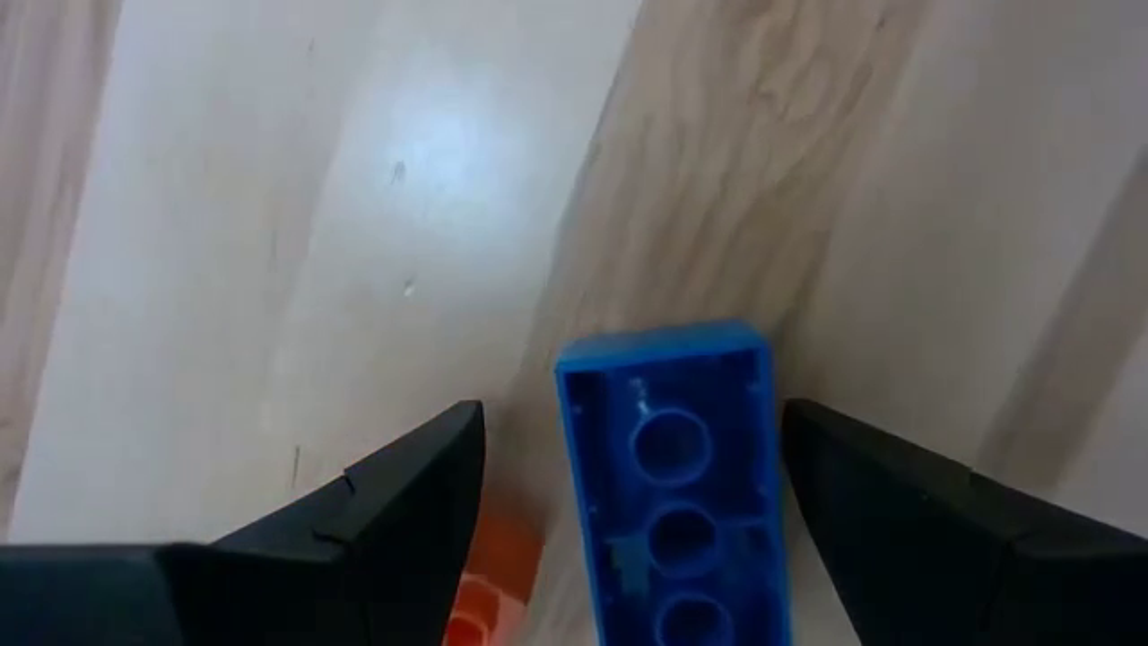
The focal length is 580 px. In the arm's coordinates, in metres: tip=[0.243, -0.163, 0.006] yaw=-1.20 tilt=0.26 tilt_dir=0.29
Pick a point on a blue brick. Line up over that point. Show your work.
Blue brick: pixel (673, 521)
Spot straight below the gripper: (632, 429)
Error right in the image: about 0.005 m
Error up in the image: about -0.011 m
Image right, in the arm's axes = (cos(yaw), sin(yaw)) = (cos(-1.20), sin(-1.20)) = (0.362, -0.932)
Image up, in the arm's axes = (-sin(yaw), cos(yaw)) = (0.932, 0.362)
Move = error right * image right + error up * image up = 0.005 * (0.362, -0.932) + (-0.011) * (0.932, 0.362) = (-0.008, -0.009) m
Target = tip + move = (0.243, -0.163) + (-0.008, -0.009) = (0.235, -0.172) m
Length of the move = sqrt((-0.008)^2 + (-0.009)^2) = 0.012 m
Already lined up (within 0.02 m)? 0.012 < 0.02, so yes
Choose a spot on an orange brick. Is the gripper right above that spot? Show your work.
Orange brick: pixel (488, 602)
Spot straight below the gripper: (632, 429)
Error right in the image: about -0.027 m
Error up in the image: about -0.029 m
Image right, in the arm's axes = (cos(yaw), sin(yaw)) = (cos(-1.20), sin(-1.20)) = (0.362, -0.932)
Image up, in the arm's axes = (-sin(yaw), cos(yaw)) = (0.932, 0.362)
Move = error right * image right + error up * image up = -0.027 * (0.362, -0.932) + (-0.029) * (0.932, 0.362) = (-0.037, 0.015) m
Target = tip + move = (0.243, -0.163) + (-0.037, 0.015) = (0.206, -0.148) m
Length of the move = sqrt((-0.037)^2 + 0.015^2) = 0.040 m
Lined up (within 0.02 m)? 0.040 >= 0.02, so no
